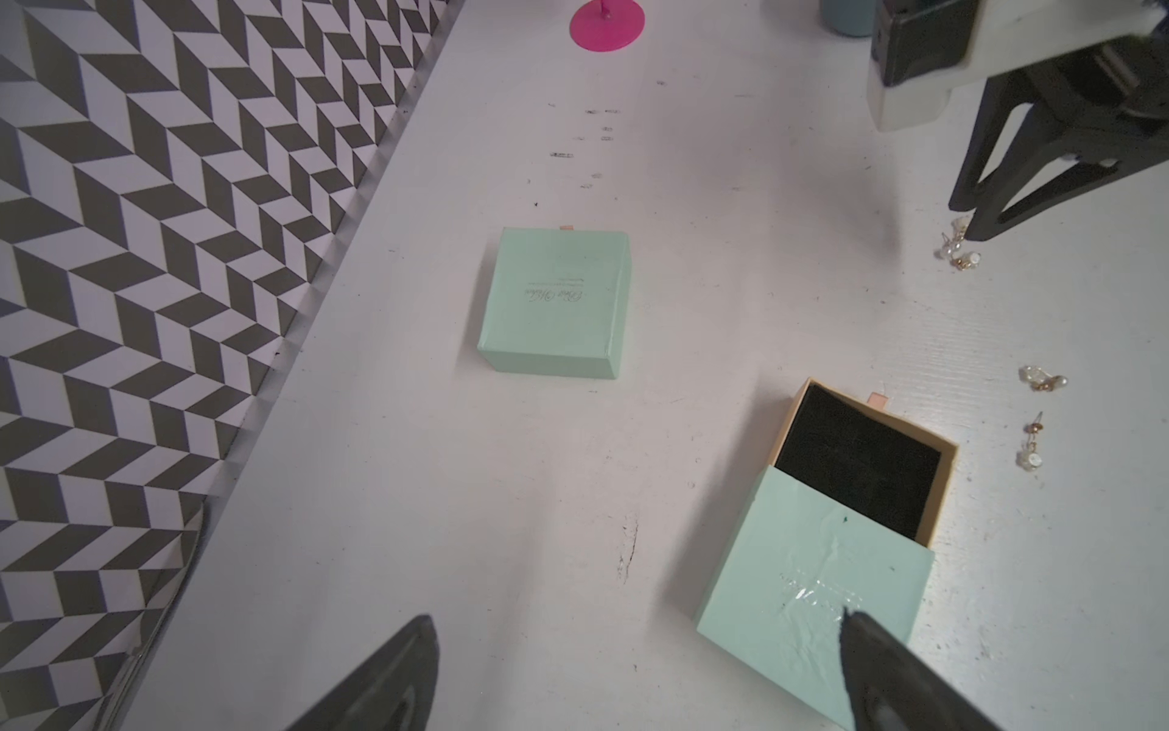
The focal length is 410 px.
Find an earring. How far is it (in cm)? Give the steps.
Location: (1029, 458)
Endpoints: (1029, 471), (1030, 423)
Span in the image = √((1030 − 1029)² + (471 − 423)²) = 48 px
Physical span ≈ 2.8 cm
Depth = focal length × physical span / span in the image = 410 × 2.8 / 48 = 23.9 cm
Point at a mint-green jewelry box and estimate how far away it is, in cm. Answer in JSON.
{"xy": [554, 318], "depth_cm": 26.4}
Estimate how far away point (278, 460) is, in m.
0.301
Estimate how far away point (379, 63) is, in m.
0.388
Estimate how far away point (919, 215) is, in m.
0.301
